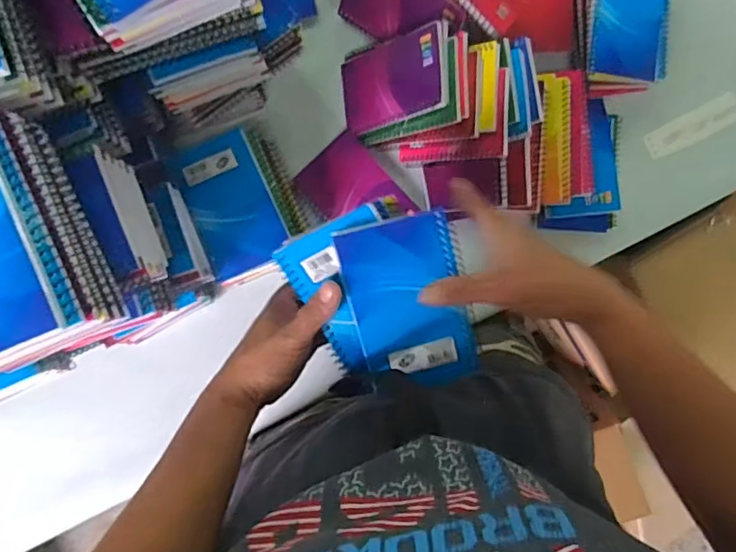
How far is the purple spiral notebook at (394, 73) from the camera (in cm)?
55.0
